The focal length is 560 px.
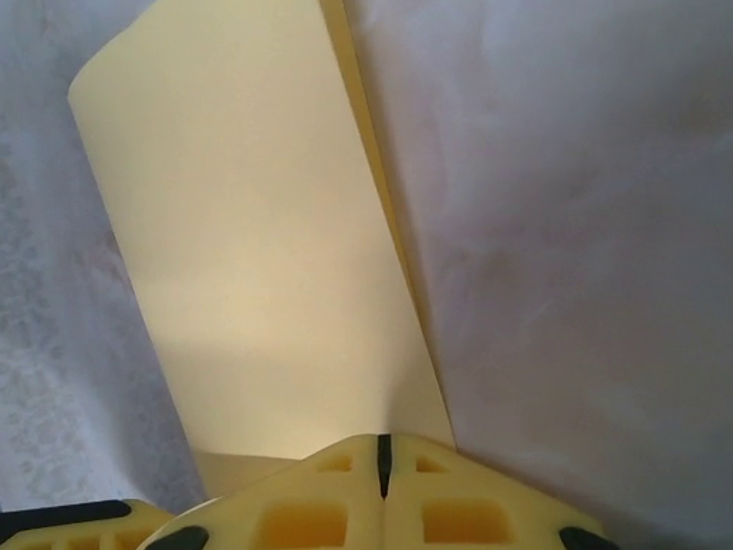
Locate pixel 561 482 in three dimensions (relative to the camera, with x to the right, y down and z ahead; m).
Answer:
(0.025, 0.027, 0.073)

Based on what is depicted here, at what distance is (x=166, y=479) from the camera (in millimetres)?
188

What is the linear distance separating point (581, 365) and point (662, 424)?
0.01 metres

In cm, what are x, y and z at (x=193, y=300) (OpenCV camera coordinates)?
(-3.9, 0.6, 12.7)

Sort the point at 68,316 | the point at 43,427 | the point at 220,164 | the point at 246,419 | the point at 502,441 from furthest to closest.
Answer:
the point at 43,427 → the point at 68,316 → the point at 246,419 → the point at 220,164 → the point at 502,441

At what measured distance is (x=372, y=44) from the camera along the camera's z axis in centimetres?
7.7

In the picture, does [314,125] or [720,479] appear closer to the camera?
[720,479]

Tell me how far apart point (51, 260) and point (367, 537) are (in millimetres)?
209

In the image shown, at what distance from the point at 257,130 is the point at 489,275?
1.88 inches

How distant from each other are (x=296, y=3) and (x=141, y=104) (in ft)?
0.18

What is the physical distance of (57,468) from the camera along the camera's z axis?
12.86 inches

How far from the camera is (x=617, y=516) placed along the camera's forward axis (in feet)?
0.22

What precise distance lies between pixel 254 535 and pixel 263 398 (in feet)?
0.17

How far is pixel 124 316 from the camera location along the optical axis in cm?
17.9

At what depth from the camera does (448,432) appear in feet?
0.28

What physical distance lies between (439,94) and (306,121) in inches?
0.95

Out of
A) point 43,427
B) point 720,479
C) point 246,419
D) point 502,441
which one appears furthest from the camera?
point 43,427

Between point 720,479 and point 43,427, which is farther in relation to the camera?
point 43,427

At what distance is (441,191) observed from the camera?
0.246ft

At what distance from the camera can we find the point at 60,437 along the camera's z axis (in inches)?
11.78

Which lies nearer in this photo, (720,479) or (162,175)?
(720,479)

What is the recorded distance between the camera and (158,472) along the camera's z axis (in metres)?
0.19

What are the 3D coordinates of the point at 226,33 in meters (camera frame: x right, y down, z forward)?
(-0.024, -0.041, 0.095)
